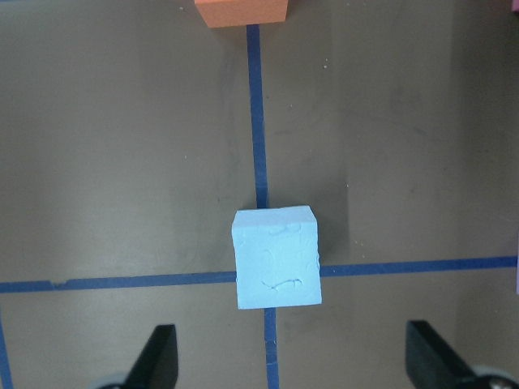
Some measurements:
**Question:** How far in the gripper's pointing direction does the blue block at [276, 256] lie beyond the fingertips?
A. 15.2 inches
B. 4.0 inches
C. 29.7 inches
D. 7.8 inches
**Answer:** B. 4.0 inches

